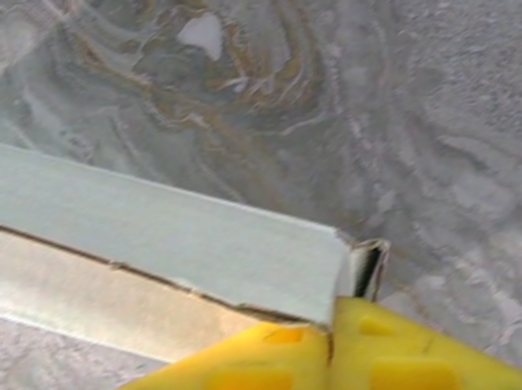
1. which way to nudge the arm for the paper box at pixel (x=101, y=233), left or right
left
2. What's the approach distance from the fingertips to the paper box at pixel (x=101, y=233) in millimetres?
8
